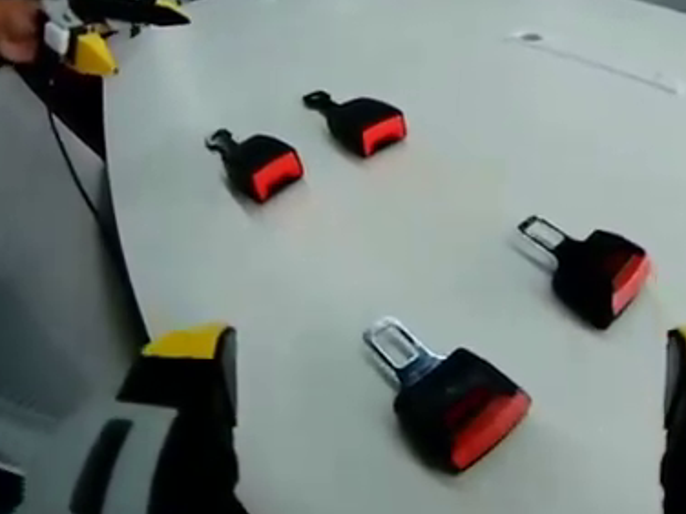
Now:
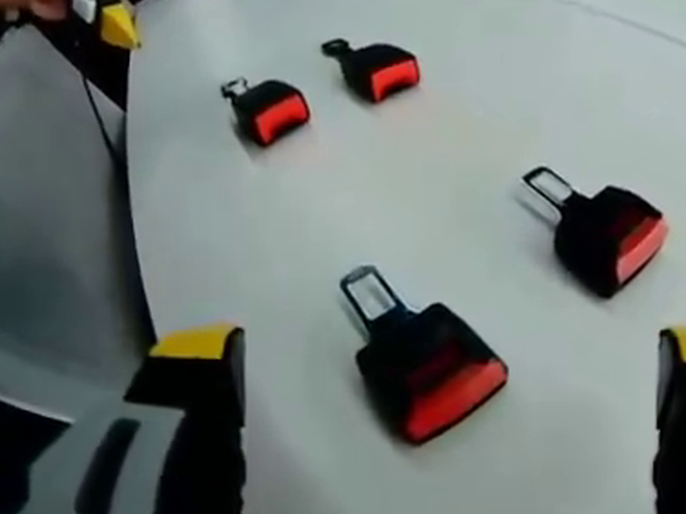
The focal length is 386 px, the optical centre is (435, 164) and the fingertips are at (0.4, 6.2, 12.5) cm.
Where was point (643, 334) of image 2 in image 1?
[638, 357]
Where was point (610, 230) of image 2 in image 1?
[603, 269]
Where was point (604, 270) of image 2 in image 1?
[601, 305]
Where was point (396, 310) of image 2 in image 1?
[421, 358]
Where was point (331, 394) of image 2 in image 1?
[369, 438]
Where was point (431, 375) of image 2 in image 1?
[466, 411]
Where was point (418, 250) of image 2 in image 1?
[424, 302]
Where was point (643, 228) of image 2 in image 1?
[631, 265]
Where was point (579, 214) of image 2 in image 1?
[572, 256]
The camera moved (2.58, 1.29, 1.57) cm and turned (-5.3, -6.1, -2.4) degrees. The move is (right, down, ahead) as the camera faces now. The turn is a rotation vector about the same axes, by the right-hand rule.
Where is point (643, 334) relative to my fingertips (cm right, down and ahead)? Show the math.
Same point in image 1: (638, 357)
Lens distortion: too large to triangulate
Depth by eye ≈ 15.5 cm
Right of the camera ≈ 10.1 cm
Down from the camera ≈ 8.3 cm
From the fingertips = (right, down, depth) - fingertips = (10.1, 8.3, 15.5) - (0.4, 6.2, 12.5) = (9.7, 2.1, 3.0) cm
Is that point where the fingertips would close? no
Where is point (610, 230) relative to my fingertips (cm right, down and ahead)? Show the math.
Same point in image 1: (603, 269)
Lens distortion: too large to triangulate
Depth by eye ≈ 17.2 cm
Right of the camera ≈ 8.5 cm
Down from the camera ≈ 3.2 cm
From the fingertips = (right, down, depth) - fingertips = (8.5, 3.2, 17.2) - (0.4, 6.2, 12.5) = (8.1, -3.0, 4.7) cm
Is that point where the fingertips would close? no
